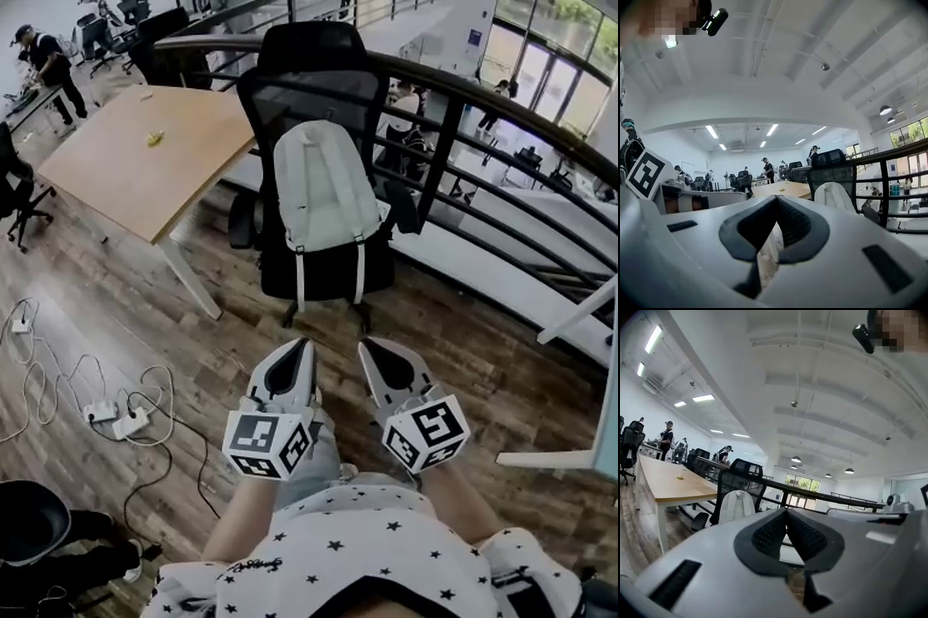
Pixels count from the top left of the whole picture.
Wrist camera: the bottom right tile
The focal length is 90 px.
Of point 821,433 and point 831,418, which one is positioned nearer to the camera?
point 831,418

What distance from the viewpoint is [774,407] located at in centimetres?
339.1

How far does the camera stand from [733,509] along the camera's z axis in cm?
65.1

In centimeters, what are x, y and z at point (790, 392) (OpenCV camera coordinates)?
(47.1, -234.3, 246.1)

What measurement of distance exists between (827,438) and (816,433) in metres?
0.644

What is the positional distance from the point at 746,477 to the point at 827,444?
185.12 inches

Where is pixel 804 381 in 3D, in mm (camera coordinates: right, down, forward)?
(778, -2233, 1838)

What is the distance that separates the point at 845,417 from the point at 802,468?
4.624m

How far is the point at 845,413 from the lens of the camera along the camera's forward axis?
2.392 metres

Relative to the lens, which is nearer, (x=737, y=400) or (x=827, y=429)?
(x=737, y=400)

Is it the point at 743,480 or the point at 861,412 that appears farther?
the point at 861,412

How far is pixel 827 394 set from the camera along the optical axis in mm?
1865

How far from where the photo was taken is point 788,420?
3856mm

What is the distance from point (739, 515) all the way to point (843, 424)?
4.358 meters

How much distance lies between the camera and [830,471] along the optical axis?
6.504 meters

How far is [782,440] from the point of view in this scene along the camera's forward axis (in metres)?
5.629

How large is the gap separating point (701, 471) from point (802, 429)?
4.321m

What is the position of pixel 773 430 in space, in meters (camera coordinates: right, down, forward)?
(-0.032, -1.722, 4.523)

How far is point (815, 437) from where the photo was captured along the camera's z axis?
14.459ft

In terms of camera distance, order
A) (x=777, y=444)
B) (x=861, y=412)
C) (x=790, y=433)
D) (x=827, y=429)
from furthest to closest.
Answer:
(x=777, y=444)
(x=790, y=433)
(x=827, y=429)
(x=861, y=412)

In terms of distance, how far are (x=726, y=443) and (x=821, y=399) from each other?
5772mm

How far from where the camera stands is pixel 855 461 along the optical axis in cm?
472.9

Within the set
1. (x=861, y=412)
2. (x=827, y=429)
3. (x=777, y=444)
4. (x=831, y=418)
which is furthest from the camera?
(x=777, y=444)
